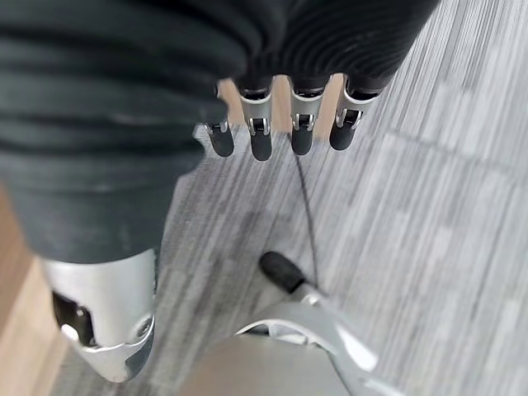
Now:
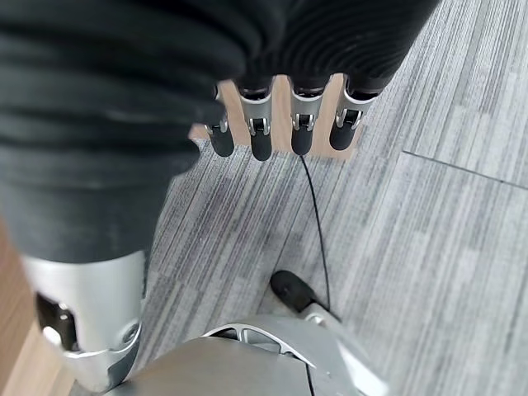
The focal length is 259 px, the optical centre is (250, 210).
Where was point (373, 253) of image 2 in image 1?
[357, 233]
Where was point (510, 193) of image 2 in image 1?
[484, 173]
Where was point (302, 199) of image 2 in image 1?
[290, 179]
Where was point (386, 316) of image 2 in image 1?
[368, 291]
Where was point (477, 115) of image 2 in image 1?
[459, 92]
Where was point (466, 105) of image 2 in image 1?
[449, 82]
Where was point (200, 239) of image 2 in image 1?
[185, 222]
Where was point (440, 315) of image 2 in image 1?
[416, 288]
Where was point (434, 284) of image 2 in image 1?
[412, 260]
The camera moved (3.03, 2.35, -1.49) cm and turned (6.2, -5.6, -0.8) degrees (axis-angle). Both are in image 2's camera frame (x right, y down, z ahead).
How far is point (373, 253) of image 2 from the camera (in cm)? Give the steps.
In image 1: (357, 233)
Lens distortion: small
Corrected for the turn = (357, 233) rotated by (-6.2, 5.6, 0.8) degrees = (390, 265)
Shift in x = 390 − 373 = 17 px
Pixels from centre = 390 − 250 = 140 px
Depth = (focal length × move right − pixels from centre × move ahead) / shift = (259 × 3.03 − 140 × (-1.49)) / 17 = (784.77 − (-208.6)) / 17 = 993.37 / 17 = 58.4 cm
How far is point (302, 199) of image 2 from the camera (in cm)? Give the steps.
In image 1: (290, 179)
Lens distortion: small
Corrected for the turn = (290, 179) rotated by (-6.2, 5.6, 0.8) degrees = (316, 208)
Shift in x = 316 − 302 = 14 px
Pixels from centre = 316 − 250 = 66 px
Depth = (focal length × move right − pixels from centre × move ahead) / shift = (259 × 3.03 − 66 × (-1.49)) / 14 = (784.77 − (-98.34)) / 14 = 883.11 / 14 = 63.1 cm
